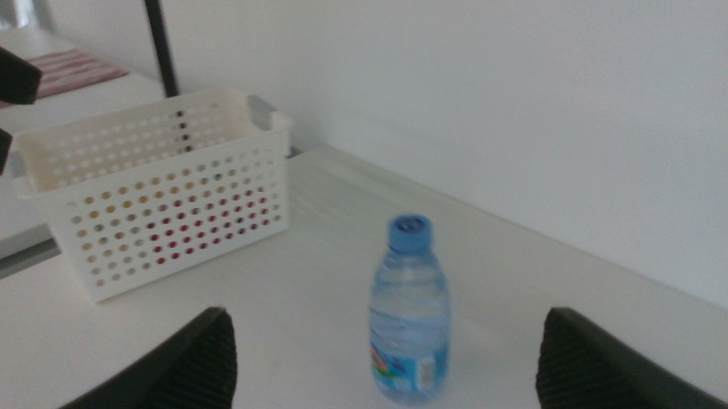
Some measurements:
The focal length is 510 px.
### Say how much deeper pixel (627, 159) sits than the bottle at (411, 312).
about 16.4 cm

### depth of pixel (444, 372)
about 40.6 cm

### How far back from pixel (706, 365) is pixel (511, 248) along the optical axis?
about 16.4 cm

### Of the whole basket at (159, 186) and pixel (698, 53), which is a longer way from the camera?
the whole basket at (159, 186)

### How much distance separates the camera from pixel (40, 284)?
about 60.7 cm

### How far does pixel (700, 283) lie from the point of view of this shot?
about 50.7 cm

### distance from the bottle at (411, 312) to the whole basket at (159, 186)?
about 31.0 cm

